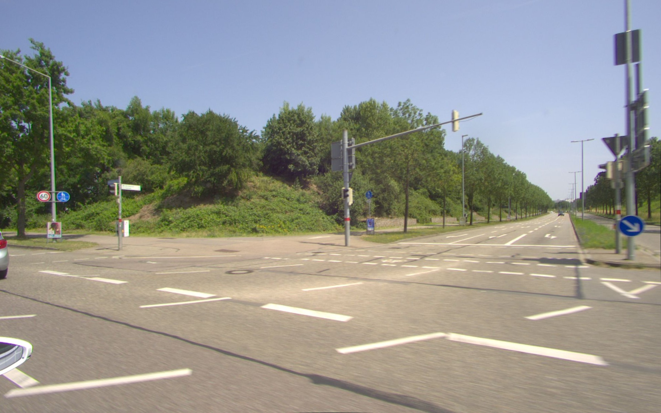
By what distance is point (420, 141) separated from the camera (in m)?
28.6

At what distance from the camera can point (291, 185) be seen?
39.9 meters

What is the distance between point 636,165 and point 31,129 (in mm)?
32215

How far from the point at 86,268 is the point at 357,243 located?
42.4 feet

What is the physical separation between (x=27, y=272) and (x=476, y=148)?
43989mm

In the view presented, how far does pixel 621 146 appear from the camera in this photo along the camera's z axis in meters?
12.0

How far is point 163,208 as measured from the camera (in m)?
30.4

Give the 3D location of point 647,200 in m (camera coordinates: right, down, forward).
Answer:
(55.59, -2.02, 59.47)

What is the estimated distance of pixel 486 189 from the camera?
54409 mm

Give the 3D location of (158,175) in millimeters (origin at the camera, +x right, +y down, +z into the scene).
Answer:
(-17851, -3754, 34942)

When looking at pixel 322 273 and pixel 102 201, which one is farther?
pixel 102 201

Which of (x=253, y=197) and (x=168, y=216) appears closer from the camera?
(x=168, y=216)

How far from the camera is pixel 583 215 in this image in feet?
139

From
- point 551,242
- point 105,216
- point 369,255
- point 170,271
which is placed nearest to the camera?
point 170,271

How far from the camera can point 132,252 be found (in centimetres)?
1569

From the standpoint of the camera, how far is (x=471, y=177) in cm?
4721

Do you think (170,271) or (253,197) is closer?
(170,271)

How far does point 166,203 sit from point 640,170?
32.8 meters

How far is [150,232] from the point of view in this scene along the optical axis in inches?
1031

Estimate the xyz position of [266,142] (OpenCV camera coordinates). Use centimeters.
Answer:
(-829, -863, 4327)

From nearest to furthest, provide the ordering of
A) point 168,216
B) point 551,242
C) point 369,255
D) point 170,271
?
point 170,271 → point 369,255 → point 551,242 → point 168,216

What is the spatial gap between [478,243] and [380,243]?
5.42 metres

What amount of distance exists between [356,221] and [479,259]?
23656 mm
